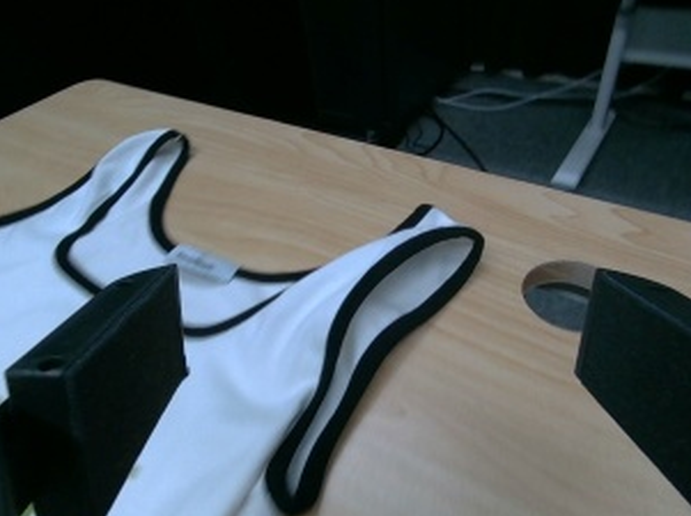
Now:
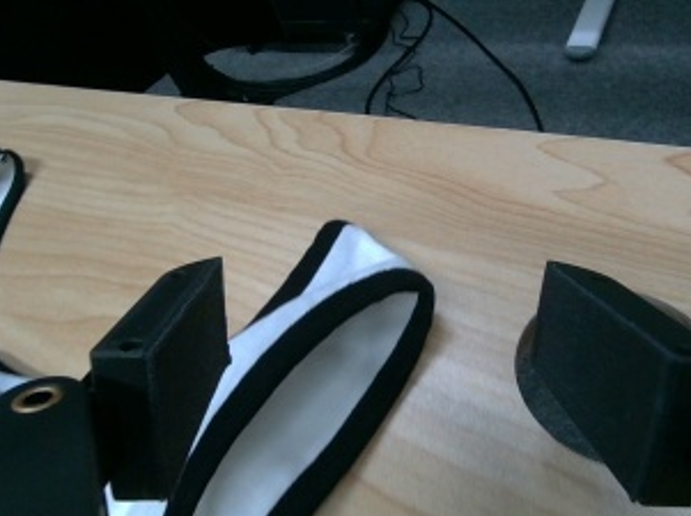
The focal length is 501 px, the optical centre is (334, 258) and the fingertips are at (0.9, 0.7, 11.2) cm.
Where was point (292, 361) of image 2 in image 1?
[400, 260]
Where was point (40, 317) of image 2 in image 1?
[212, 234]
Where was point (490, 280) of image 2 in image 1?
[510, 250]
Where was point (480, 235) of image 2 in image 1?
[506, 228]
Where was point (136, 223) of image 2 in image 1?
[278, 193]
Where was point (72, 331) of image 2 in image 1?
[238, 244]
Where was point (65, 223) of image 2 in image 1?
[224, 186]
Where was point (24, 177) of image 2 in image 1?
[187, 155]
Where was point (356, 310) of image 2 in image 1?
[441, 240]
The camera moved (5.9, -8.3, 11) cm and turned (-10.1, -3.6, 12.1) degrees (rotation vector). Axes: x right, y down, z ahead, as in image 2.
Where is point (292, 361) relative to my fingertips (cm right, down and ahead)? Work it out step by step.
Same point in image 1: (400, 260)
Lens distortion: small
Corrected for the turn = (400, 260) rotated by (10.1, 3.6, -12.1) degrees = (423, 153)
Parallax in y = 153 - 361 = -208 px
Pixels from centre = 153 - 258 = -105 px
Depth = (focal length × move down - pixels from centre × move ahead) / parallax = (501 × (-8.3) - (-105) × 11) / (-208) = (-4158.3 - (-1155)) / (-208) = -3003.3 / (-208) = 14.4 cm
Right of the camera = (x - centre x) × depth / focal length = (292 - 334) × 14.4 / 501 = -1.2 cm
Down from the camera = (y - centre y) × depth / focal length = (361 - 258) × 14.4 / 501 = 3.0 cm
From the fingertips = (right, down, depth) - fingertips = (-1.2, 3.0, 14.4) - (0.9, 0.7, 11.2) = (-2.1, 2.3, 3.2) cm
Would the fingertips close on that exact spot? no
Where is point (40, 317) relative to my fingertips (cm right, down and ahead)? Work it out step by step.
Same point in image 1: (212, 234)
Lens distortion: small
Corrected for the turn = (212, 234) rotated by (10.1, 3.6, -12.1) degrees = (231, 169)
Parallax in x = 231 - 40 = 191 px
Pixels from centre = 231 - 334 = -103 px
Depth = (focal length × move right - pixels from centre × move ahead) / parallax = (501 × 5.9 - (-103) × 11) / 191 = (2955.9 - (-1133)) / 191 = 4088.9 / 191 = 21.4 cm
Right of the camera ≈ -12.7 cm
Down from the camera ≈ 2.6 cm
From the fingertips = (right, down, depth) - fingertips = (-12.7, 2.6, 21.4) - (0.9, 0.7, 11.2) = (-13.6, 1.9, 10.2) cm
Would the fingertips close on that exact spot? no
